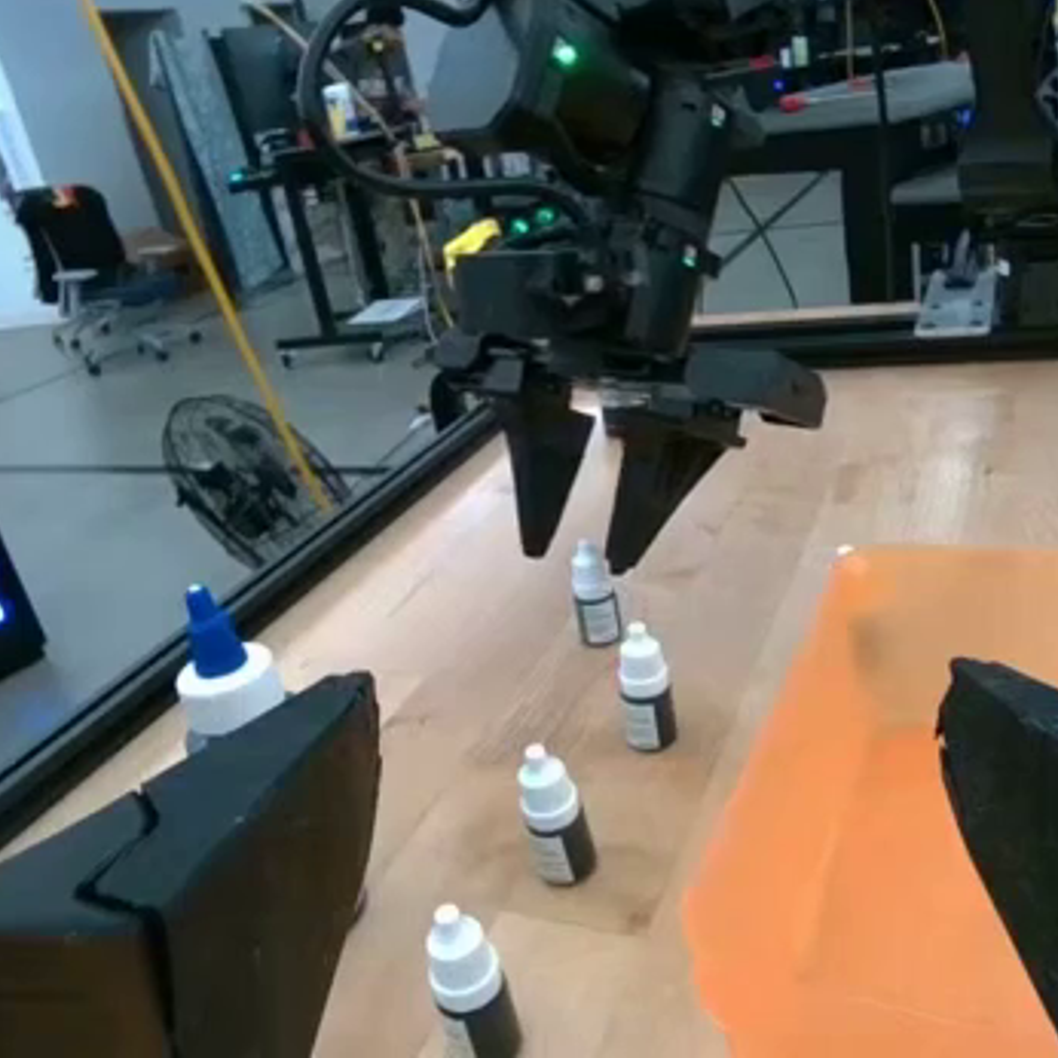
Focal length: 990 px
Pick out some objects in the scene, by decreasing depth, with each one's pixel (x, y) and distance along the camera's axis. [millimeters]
black office chair: [105, 298]; 5442 mm
black floor fan: [227, 463]; 2161 mm
small white dropper bottle: [643, 677]; 355 mm
small white dropper bottle: [564, 848]; 305 mm
white bottle with blue cap: [227, 683]; 275 mm
small white dropper bottle: [469, 989]; 248 mm

